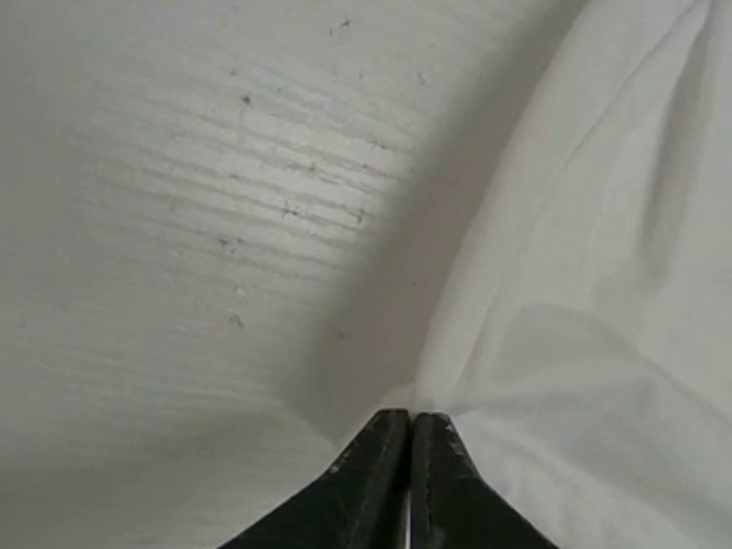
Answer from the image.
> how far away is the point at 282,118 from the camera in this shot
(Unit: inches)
6.9
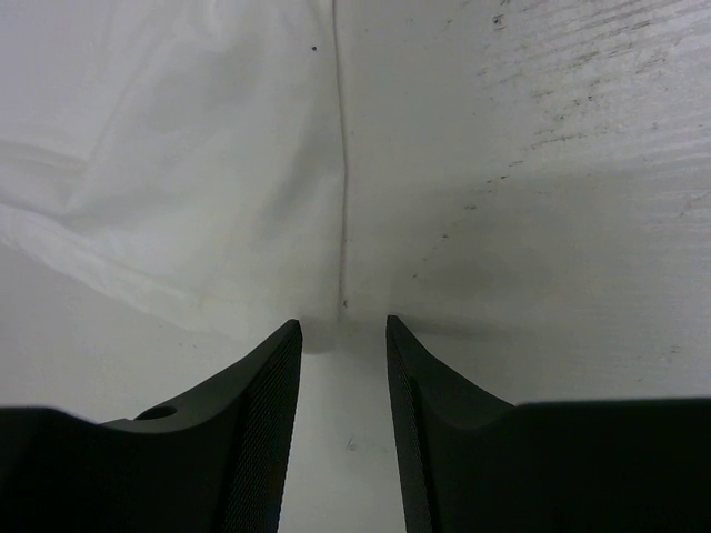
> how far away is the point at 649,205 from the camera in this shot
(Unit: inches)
4.2
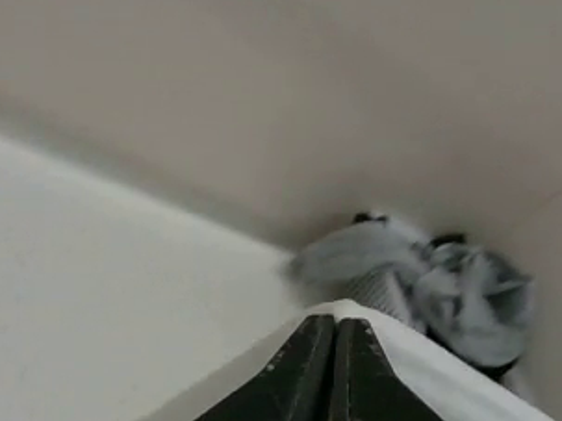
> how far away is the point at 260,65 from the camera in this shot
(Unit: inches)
30.3
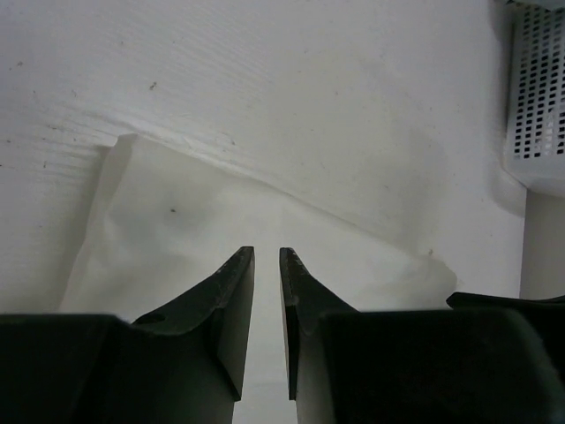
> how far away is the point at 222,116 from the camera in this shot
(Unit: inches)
8.0
